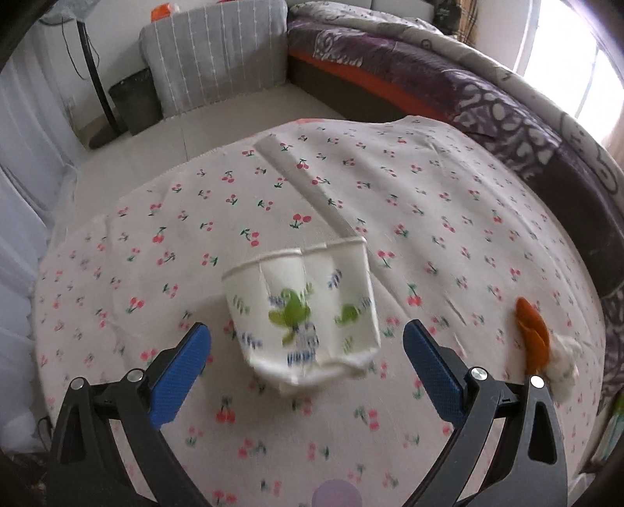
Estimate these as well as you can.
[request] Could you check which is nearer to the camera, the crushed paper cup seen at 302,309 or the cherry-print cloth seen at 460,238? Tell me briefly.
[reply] Should be the crushed paper cup.
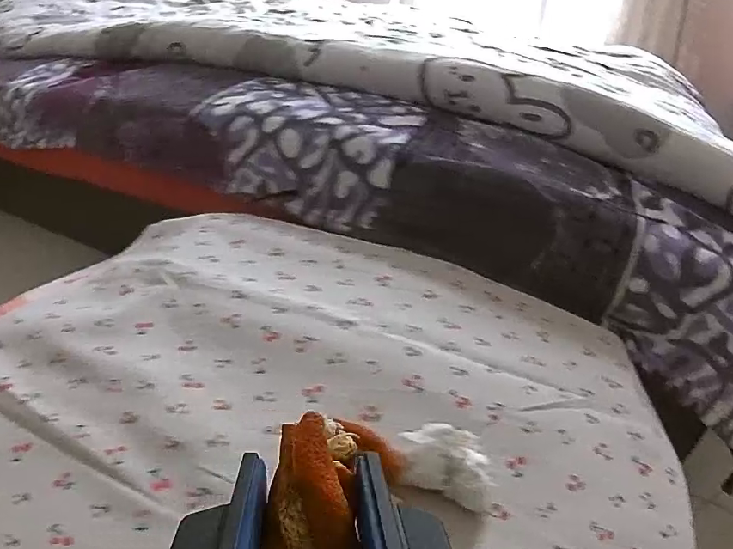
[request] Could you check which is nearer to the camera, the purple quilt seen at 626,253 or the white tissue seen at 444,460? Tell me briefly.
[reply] Should be the white tissue.
